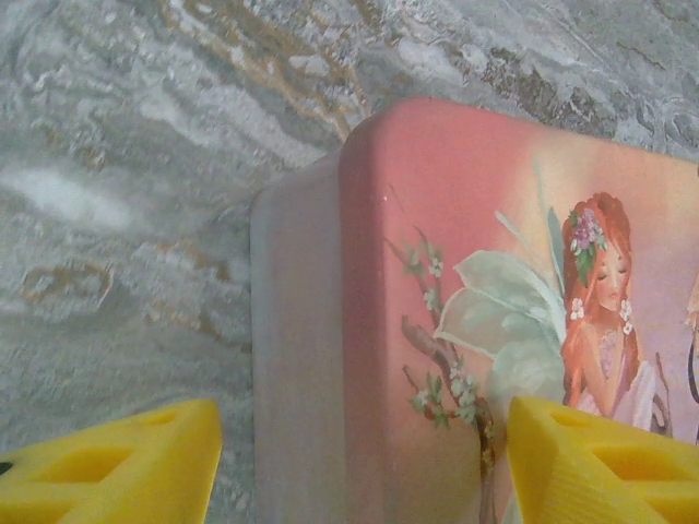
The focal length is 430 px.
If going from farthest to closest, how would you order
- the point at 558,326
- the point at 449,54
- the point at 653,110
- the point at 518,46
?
1. the point at 653,110
2. the point at 518,46
3. the point at 449,54
4. the point at 558,326

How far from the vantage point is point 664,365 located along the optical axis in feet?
0.420

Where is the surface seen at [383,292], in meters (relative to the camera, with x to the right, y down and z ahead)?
(0.006, 0.006, 0.084)

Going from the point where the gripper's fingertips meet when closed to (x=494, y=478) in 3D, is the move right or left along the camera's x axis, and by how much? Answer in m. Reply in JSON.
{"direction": "right", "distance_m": 0.029}

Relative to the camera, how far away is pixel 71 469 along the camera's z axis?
2.71 inches

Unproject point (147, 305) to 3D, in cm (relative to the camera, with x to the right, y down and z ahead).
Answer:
(-6.5, 1.3, 13.4)

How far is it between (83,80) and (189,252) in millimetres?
60

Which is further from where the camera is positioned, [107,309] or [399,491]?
[107,309]

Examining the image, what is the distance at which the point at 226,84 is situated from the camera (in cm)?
14.9

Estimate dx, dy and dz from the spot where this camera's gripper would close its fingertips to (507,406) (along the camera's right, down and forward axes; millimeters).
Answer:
(33, -3, 2)

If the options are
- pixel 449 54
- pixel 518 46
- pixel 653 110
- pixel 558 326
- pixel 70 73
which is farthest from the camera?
pixel 653 110

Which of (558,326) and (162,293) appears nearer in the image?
(558,326)

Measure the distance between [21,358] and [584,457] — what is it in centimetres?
13.8

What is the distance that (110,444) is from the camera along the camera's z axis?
0.071m

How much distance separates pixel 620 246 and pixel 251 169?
4.71 inches

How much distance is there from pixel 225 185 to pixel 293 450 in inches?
3.49

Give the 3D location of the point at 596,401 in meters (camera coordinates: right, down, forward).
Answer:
(0.063, 0.036, 0.111)

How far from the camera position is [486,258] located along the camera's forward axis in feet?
0.312

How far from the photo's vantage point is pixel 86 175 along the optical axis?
0.127 metres

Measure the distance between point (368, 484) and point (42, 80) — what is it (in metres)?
0.139

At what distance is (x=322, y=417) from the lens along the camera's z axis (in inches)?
4.13

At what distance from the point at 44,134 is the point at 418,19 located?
0.158 metres

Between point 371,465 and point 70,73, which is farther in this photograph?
point 70,73

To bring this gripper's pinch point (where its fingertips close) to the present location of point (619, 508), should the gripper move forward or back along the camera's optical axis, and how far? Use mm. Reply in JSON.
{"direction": "back", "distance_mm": 39}

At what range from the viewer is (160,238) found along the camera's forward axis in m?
0.137

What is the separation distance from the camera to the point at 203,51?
0.476ft

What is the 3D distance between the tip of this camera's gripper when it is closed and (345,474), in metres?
0.013
